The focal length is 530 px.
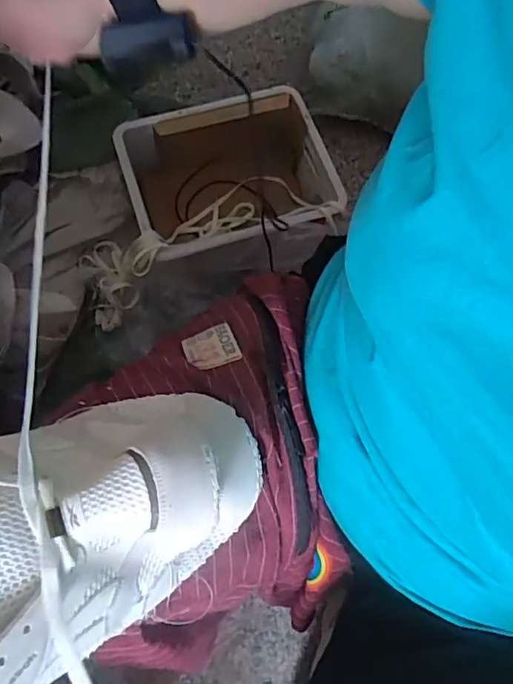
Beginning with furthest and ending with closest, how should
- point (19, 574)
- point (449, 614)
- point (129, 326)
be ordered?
point (129, 326), point (449, 614), point (19, 574)

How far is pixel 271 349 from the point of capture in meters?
0.38

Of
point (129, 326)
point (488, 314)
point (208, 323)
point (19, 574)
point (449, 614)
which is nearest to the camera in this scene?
point (488, 314)

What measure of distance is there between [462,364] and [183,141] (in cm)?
69.1

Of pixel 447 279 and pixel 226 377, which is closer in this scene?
pixel 447 279

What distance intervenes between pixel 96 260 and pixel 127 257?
8.4cm

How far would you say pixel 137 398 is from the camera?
0.36m

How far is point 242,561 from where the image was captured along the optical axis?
36.2 centimetres

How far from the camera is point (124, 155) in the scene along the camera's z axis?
780 mm

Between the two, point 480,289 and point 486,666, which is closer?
point 480,289

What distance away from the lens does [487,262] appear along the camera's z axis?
0.21 m

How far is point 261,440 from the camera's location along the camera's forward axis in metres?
0.35

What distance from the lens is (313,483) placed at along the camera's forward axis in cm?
36.3

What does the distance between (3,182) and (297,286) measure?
0.61m

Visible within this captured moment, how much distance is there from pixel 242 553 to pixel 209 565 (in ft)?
0.08

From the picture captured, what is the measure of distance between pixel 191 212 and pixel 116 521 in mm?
693

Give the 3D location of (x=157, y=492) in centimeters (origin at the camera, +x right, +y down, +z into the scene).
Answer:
(-5.3, 8.1, 28.4)

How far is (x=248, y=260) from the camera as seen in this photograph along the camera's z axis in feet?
2.49

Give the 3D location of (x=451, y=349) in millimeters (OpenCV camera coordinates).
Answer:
(84, 3, 228)

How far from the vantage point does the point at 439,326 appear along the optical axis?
9.09 inches

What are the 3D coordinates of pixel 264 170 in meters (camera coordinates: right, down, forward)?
(0.013, -0.291, 0.894)

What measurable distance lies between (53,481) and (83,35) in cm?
36.2

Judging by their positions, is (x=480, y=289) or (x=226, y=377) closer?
(x=480, y=289)
